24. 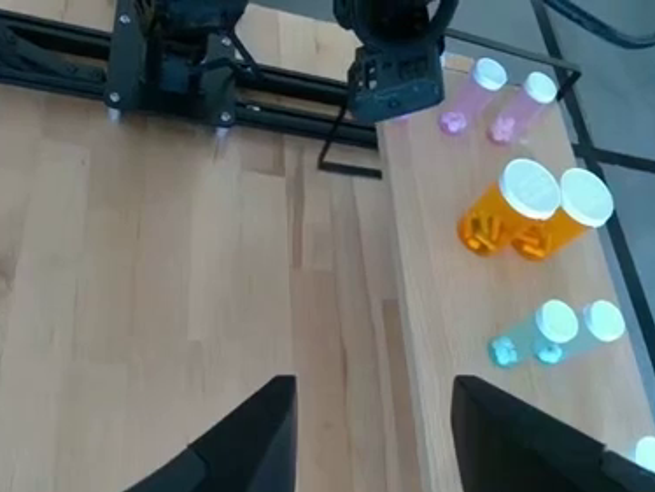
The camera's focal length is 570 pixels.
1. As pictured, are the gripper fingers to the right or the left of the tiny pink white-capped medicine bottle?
left
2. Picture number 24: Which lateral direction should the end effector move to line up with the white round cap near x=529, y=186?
right
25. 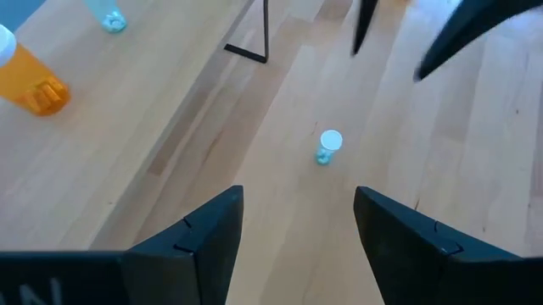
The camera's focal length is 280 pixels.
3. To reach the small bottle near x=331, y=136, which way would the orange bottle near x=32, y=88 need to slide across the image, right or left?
right
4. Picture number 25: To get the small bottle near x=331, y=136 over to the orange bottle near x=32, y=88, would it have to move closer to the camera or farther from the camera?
closer
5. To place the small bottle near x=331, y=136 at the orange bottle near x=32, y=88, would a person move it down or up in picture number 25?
up
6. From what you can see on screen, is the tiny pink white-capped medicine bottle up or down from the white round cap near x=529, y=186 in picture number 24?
up
